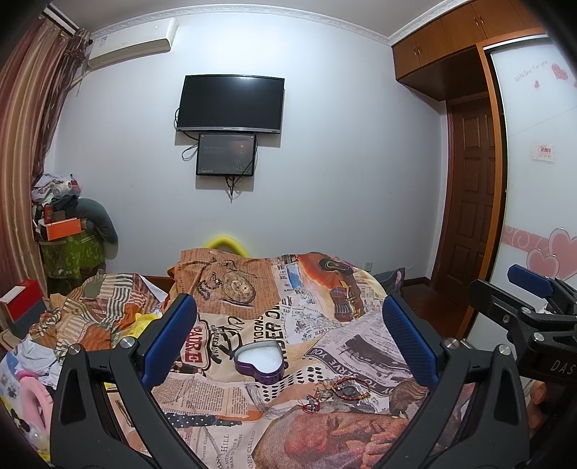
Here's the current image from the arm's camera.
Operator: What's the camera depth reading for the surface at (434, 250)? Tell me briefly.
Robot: 198 centimeters.
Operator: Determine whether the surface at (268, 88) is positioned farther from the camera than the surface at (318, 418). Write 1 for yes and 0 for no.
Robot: 1
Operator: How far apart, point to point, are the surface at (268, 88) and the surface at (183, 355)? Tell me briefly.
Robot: Estimated: 157 centimeters.
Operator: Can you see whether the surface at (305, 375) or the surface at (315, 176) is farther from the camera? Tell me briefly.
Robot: The surface at (315, 176), I'd say.
